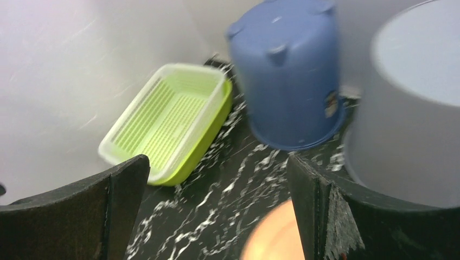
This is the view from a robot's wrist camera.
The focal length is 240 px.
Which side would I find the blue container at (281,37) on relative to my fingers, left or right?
right
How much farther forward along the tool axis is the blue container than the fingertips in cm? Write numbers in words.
twenty-eight centimetres
